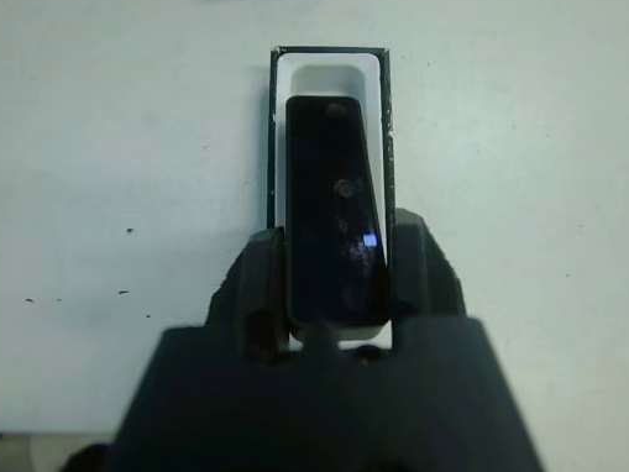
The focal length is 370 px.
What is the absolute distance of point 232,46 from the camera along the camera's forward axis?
17.6 centimetres

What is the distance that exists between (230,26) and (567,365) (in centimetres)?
21.9

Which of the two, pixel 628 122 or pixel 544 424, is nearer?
pixel 544 424

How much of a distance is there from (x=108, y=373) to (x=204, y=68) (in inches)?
5.46

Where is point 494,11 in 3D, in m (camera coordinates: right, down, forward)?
(0.093, -0.116, 0.185)

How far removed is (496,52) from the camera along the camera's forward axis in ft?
0.594

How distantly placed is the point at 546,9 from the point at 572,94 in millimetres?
49

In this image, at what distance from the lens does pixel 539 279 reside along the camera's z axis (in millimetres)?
161

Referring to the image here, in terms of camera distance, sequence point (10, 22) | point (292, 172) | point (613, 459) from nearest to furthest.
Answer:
point (292, 172) → point (613, 459) → point (10, 22)

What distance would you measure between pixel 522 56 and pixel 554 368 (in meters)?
0.151

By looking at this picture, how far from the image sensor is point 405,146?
171 mm

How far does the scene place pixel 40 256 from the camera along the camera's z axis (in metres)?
0.157

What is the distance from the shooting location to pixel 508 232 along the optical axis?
16.5 cm

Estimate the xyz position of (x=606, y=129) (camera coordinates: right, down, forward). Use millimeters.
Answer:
(145, -53, 175)

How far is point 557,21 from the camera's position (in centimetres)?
18.5

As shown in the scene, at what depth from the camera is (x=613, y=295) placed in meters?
0.161

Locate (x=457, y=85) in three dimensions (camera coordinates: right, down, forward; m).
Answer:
(0.070, -0.074, 0.177)

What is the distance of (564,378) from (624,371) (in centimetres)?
2.9

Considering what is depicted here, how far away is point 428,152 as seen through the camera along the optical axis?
17.1cm

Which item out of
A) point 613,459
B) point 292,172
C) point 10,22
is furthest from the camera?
point 10,22

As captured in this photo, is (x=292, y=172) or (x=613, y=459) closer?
(x=292, y=172)

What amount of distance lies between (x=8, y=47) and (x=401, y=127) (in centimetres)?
18.7

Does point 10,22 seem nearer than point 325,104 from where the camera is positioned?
No
